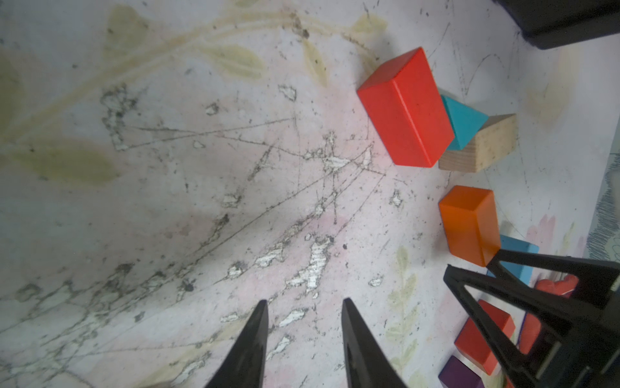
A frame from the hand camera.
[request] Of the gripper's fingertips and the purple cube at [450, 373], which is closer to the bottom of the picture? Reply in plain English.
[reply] The purple cube at [450, 373] is nearer the bottom of the picture than the gripper's fingertips.
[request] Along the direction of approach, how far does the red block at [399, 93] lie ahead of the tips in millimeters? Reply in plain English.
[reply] Only counting the approach direction, the red block at [399, 93] is forward of the fingertip plane by 63 millimetres.
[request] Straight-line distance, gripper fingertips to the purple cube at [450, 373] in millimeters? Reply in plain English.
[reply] The separation between the fingertips and the purple cube at [450, 373] measures 255 millimetres.
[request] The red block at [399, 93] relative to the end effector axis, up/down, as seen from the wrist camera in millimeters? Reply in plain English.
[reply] For the arm to point straight at the red block at [399, 93], its up/down shift in the gripper's own frame is 78 millimetres up.
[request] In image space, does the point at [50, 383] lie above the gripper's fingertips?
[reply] No.
